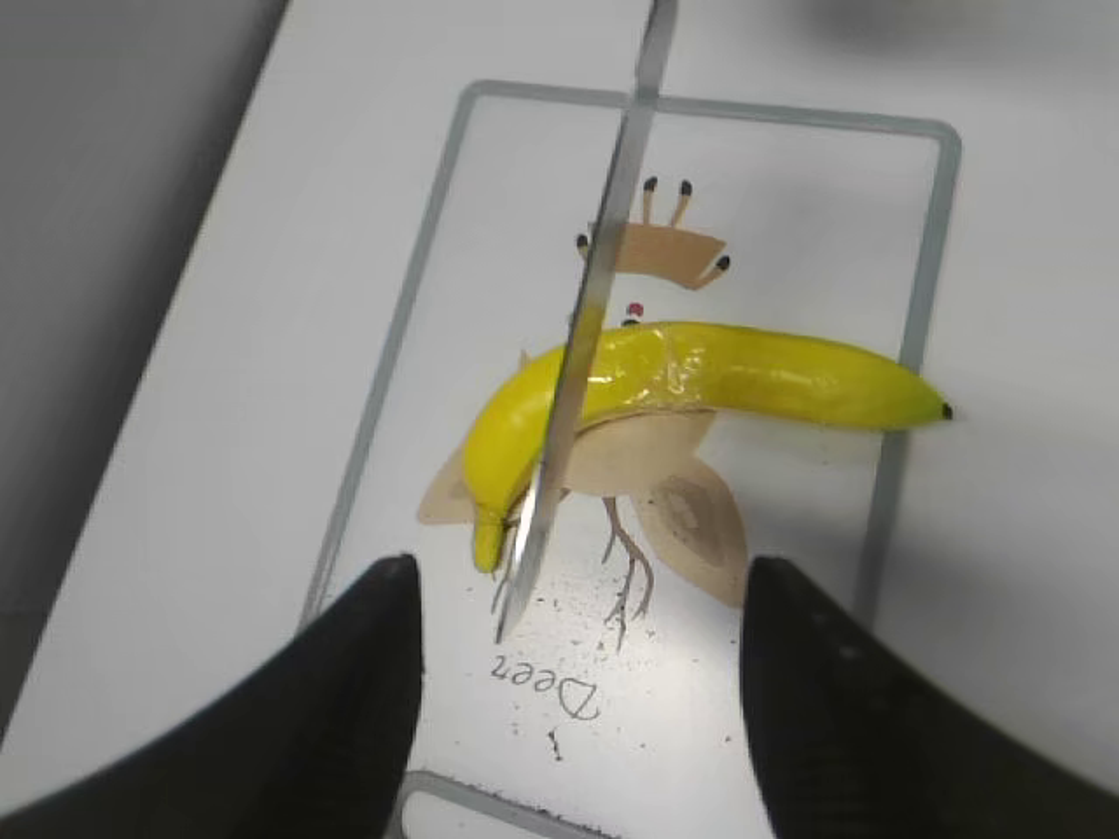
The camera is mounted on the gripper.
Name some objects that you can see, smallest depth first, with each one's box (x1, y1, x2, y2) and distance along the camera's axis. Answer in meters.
1. yellow banana: [463, 322, 951, 572]; 0.317 m
2. white deer placemat: [329, 89, 939, 837]; 0.331 m

